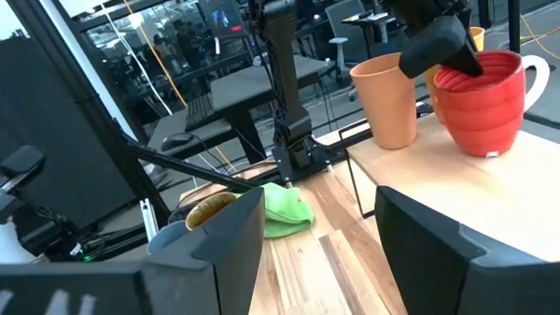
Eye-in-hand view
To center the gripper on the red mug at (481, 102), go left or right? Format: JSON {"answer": "right"}
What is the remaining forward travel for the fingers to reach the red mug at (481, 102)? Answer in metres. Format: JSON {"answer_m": 0.226}
